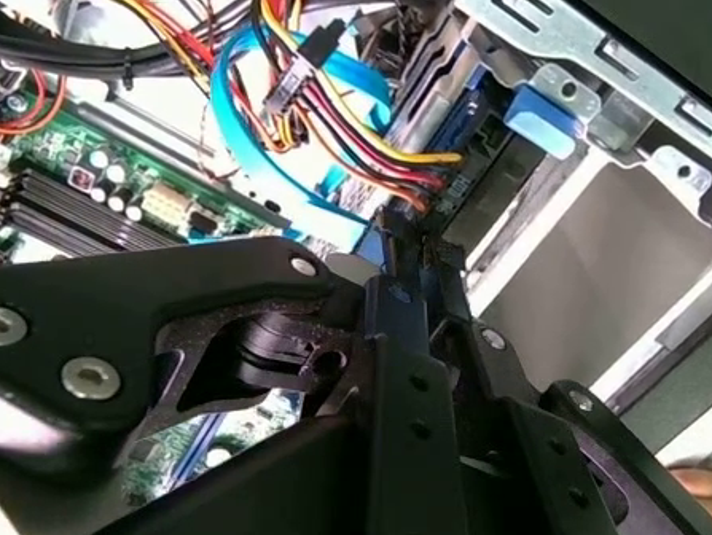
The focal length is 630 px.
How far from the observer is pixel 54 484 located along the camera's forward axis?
0.223ft

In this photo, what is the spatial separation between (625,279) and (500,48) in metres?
0.107

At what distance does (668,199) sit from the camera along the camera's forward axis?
8.51 inches

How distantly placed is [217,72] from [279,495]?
0.378 ft

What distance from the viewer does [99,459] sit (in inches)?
2.67

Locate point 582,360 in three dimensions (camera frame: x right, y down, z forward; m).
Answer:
(0.081, 0.033, 0.220)

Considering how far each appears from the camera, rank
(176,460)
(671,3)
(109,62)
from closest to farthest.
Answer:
(671,3) < (109,62) < (176,460)

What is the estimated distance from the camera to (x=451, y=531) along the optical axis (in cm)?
6.7

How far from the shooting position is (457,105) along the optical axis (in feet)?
0.527

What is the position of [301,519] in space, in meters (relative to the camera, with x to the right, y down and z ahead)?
(-0.006, 0.029, 0.070)

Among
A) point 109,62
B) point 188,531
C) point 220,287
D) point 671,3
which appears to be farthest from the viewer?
point 109,62

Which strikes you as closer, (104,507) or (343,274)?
(104,507)

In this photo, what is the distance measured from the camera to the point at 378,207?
0.168 m

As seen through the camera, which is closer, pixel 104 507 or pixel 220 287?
pixel 104 507

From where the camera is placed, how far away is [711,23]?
12.3cm

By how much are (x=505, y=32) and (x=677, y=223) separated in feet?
0.350

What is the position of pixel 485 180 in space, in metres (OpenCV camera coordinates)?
(0.033, -0.022, 0.162)

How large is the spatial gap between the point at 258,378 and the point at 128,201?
0.234 m

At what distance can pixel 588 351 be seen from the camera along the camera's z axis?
0.220 m

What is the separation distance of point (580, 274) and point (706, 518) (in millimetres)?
167

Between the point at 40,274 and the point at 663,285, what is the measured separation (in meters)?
0.173

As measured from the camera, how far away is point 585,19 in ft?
0.420

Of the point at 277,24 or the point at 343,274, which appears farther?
the point at 277,24
